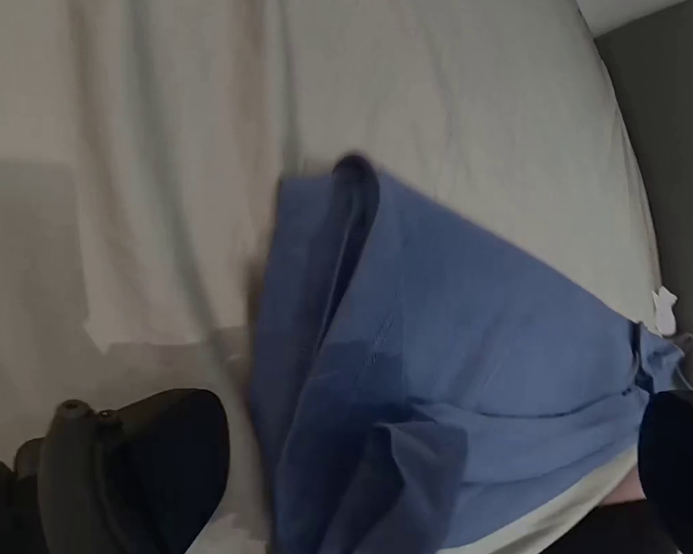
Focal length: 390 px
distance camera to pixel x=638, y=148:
948 millimetres
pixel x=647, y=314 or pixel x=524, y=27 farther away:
Pixel x=647, y=314
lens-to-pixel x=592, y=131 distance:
505 millimetres
